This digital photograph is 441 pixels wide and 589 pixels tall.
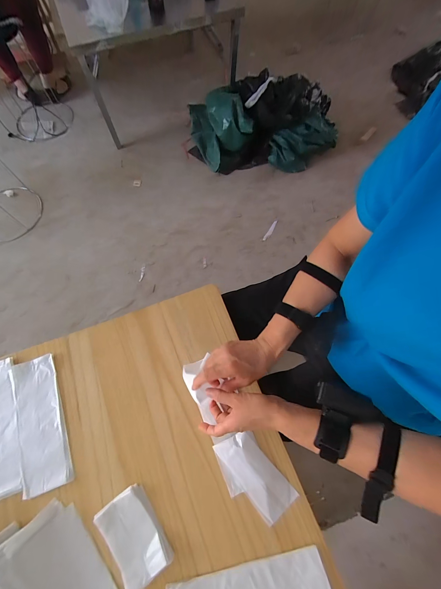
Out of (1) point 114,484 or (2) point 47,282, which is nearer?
(1) point 114,484

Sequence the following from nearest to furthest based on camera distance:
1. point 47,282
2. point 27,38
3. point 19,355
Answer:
point 19,355, point 47,282, point 27,38

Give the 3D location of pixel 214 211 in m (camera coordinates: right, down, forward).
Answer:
(-0.033, -0.396, 1.170)

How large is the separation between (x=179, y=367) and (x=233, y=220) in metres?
0.852

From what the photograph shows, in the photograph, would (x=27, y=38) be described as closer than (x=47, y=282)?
No

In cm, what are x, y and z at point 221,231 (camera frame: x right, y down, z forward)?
(0.0, -29.4, 115.0)

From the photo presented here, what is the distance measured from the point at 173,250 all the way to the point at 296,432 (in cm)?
94.1

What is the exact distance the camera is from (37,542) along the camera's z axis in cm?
35.3

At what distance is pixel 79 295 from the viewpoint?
3.418ft

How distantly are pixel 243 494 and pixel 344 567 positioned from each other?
473mm

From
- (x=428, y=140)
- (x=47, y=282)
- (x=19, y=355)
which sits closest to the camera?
(x=428, y=140)

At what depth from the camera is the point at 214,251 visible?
3.707ft

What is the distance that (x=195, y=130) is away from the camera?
1298mm

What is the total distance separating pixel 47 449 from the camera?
1.397 feet

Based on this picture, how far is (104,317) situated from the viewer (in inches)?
38.98

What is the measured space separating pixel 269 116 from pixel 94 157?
873mm

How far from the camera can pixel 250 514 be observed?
1.340ft

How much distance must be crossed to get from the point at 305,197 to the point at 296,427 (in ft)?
3.819

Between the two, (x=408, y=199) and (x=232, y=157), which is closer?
(x=408, y=199)

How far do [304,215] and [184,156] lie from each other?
70.0 cm

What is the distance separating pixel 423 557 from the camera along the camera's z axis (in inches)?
22.86

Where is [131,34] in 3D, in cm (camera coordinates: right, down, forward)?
(-35.2, -101.4, 97.3)

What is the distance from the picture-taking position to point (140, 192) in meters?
1.190
